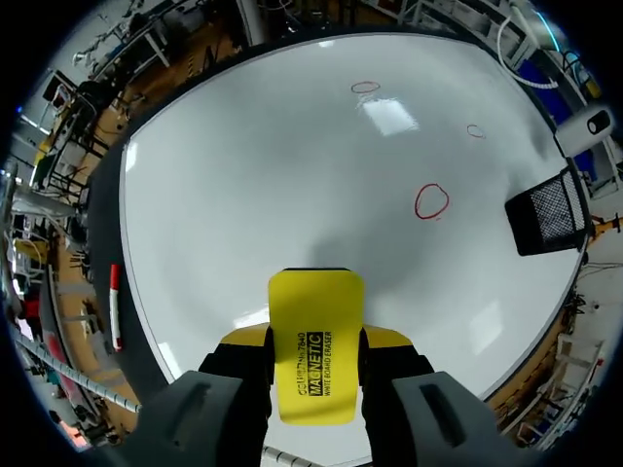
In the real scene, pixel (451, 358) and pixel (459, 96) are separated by 34.5 cm, point to point.
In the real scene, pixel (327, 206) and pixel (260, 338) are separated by 12.6 cm, point to point.
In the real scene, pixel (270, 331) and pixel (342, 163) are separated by 15.6 cm, point to point.
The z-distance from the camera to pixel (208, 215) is 18.5 cm.
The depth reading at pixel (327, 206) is 17.9 cm.
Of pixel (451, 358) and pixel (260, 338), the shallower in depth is pixel (260, 338).
